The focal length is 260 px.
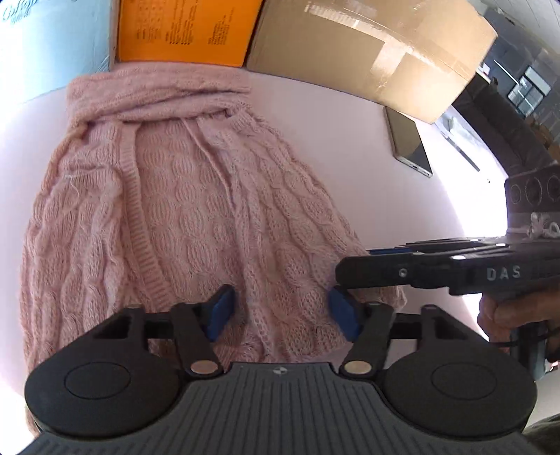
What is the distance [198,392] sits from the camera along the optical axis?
0.163 ft

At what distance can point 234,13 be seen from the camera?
10.27 inches

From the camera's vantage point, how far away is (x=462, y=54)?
310 millimetres

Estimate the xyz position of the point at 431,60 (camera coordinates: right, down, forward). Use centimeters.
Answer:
(26.4, -29.1, 33.1)

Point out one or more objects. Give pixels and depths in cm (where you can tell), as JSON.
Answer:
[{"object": "pink cable-knit sweater", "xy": [196, 209]}, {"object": "phone", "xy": [409, 143], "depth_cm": 35.6}, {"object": "orange box", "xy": [185, 31], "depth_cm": 27.0}, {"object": "pale pink table", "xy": [350, 147], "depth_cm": 30.2}]

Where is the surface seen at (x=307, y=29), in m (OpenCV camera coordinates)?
(0.038, -0.273, 0.286)

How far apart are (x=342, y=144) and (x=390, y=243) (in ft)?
0.44

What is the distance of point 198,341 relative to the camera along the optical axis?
0.07 m

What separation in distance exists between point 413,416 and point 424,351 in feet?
0.08

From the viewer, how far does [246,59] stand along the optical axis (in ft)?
1.10

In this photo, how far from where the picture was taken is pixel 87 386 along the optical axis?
42 mm

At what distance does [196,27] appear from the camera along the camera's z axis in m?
0.27

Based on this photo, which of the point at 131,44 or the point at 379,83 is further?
the point at 379,83

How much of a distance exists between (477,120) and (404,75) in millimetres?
1491

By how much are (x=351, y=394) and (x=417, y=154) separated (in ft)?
1.25

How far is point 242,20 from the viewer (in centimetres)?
27.2

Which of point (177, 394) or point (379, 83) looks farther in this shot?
point (379, 83)

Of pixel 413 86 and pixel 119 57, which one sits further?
pixel 413 86
